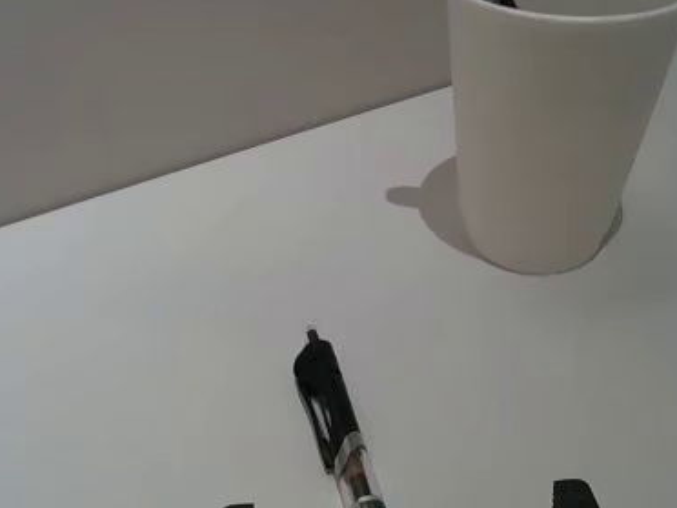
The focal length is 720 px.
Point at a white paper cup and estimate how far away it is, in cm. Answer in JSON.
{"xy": [559, 75], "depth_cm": 22.8}
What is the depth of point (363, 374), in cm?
26.5
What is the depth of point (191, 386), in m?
0.258
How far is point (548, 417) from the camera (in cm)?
25.4
